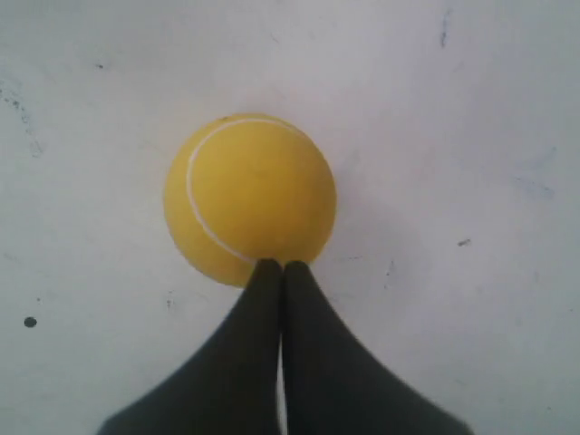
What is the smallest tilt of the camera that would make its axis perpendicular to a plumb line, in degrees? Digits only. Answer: 68
